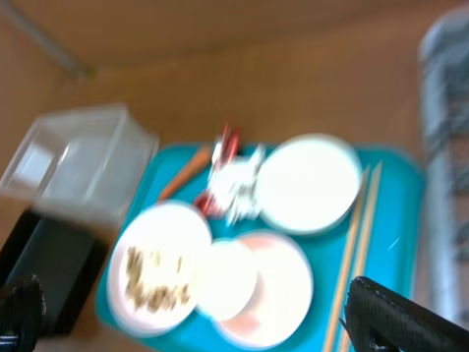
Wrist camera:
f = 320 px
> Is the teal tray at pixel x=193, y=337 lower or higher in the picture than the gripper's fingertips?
lower
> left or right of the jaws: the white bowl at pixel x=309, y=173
right
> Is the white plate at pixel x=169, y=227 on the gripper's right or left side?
left
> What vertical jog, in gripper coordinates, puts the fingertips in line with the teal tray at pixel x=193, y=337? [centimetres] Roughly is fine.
28 cm down
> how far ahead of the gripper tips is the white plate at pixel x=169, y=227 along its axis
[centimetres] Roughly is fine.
approximately 34 cm
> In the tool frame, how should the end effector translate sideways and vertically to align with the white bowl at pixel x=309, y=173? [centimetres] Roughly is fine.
14 cm to the right / 9 cm down
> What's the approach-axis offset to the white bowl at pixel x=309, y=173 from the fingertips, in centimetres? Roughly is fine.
approximately 28 cm
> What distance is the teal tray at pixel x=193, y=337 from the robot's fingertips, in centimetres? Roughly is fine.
approximately 35 cm
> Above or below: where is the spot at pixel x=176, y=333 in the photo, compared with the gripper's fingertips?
below
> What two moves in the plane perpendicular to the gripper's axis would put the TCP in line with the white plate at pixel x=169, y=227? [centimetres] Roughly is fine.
4 cm to the left / 21 cm down
